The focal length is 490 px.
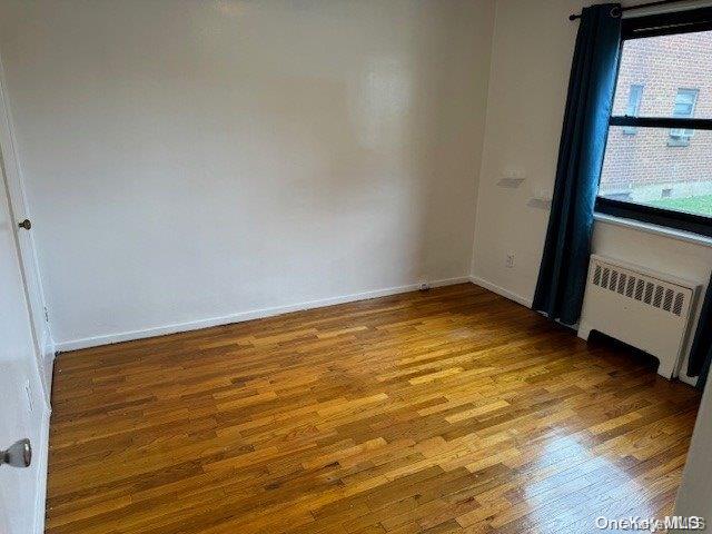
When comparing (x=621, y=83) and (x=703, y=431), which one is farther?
(x=621, y=83)

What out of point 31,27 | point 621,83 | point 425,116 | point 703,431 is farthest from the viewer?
point 425,116

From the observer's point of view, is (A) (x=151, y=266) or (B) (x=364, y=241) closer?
(A) (x=151, y=266)

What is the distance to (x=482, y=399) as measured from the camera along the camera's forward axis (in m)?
2.70

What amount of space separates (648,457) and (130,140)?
3269mm

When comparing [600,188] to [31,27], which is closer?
[31,27]

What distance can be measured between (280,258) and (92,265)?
48.8 inches

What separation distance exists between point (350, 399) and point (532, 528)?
1.11 m

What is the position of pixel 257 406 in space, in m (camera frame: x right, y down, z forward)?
(-0.52, 0.74, 2.59)

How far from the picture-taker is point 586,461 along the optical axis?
7.30 ft

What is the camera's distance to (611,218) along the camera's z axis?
3.32m

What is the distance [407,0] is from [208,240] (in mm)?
2265

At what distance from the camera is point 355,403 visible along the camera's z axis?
2.64m

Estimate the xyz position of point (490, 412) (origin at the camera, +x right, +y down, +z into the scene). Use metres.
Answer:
(0.71, 0.77, 2.59)

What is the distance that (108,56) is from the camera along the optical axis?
9.32 feet

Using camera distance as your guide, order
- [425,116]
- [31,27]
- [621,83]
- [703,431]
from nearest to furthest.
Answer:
[703,431], [31,27], [621,83], [425,116]

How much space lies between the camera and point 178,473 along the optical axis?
2094mm

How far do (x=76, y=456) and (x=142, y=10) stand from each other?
2.43 m

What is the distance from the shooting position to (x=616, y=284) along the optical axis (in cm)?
323

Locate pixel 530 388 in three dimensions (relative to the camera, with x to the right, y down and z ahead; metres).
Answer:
(1.00, 0.70, 2.83)

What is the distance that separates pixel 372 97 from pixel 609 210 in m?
1.87

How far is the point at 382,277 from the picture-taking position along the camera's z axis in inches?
163

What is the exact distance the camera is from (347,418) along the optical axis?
2500 mm
